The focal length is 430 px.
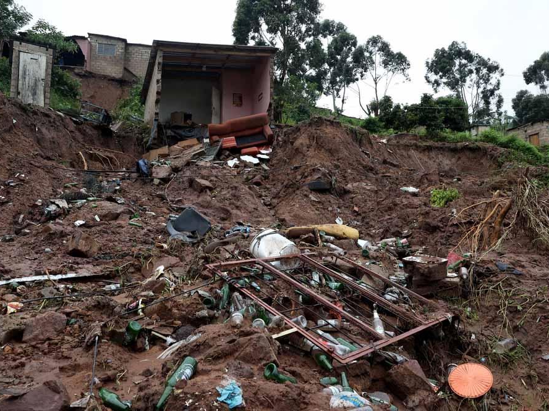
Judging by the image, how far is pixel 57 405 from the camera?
2.10 m

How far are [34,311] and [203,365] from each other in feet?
6.17

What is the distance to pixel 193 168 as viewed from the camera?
8.81 metres

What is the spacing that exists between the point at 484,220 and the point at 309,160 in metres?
4.02

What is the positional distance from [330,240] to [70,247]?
3.35m

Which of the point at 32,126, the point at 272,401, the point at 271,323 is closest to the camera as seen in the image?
the point at 272,401

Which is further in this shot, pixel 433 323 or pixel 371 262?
pixel 371 262

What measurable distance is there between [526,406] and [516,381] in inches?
10.9

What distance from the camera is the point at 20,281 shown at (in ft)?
13.6

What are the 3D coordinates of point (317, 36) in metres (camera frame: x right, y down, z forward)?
(2.00, -7.93, 20.16)

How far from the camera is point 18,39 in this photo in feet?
33.3

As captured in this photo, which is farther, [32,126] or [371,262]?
[32,126]

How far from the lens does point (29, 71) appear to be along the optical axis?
10116 millimetres

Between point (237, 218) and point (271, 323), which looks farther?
point (237, 218)

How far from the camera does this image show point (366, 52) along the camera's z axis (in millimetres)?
25204

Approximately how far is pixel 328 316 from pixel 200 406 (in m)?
1.96

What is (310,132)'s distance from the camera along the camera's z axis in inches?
386

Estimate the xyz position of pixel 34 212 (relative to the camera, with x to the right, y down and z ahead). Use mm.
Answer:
(-3532, 104, 6249)

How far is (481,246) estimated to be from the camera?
570 centimetres

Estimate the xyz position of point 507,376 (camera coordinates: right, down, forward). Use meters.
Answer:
(2.02, 1.49, 3.79)

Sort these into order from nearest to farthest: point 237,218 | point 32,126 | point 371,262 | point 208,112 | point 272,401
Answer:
point 272,401, point 371,262, point 237,218, point 32,126, point 208,112

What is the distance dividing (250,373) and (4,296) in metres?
2.69

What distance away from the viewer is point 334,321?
362 centimetres
